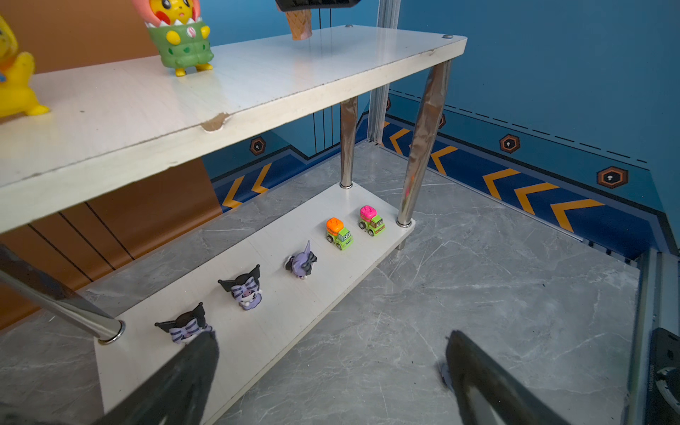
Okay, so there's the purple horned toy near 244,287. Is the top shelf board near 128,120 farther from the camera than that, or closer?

closer

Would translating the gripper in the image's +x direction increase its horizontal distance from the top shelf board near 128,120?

yep

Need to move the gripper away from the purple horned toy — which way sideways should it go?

right

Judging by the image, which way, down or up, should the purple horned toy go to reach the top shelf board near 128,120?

up

